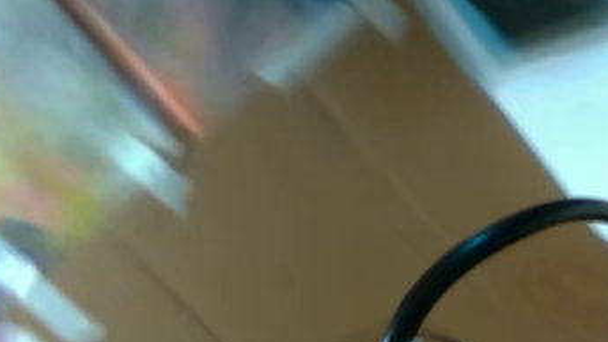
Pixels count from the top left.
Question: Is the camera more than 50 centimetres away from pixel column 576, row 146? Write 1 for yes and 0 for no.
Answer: 1

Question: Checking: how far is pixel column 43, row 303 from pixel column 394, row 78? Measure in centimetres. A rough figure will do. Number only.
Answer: 66

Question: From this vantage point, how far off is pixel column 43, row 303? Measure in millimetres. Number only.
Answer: 936

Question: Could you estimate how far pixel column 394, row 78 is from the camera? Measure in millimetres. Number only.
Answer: 944

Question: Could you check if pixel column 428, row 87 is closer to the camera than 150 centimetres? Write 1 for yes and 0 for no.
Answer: 1

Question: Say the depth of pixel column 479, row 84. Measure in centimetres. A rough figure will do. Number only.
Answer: 95

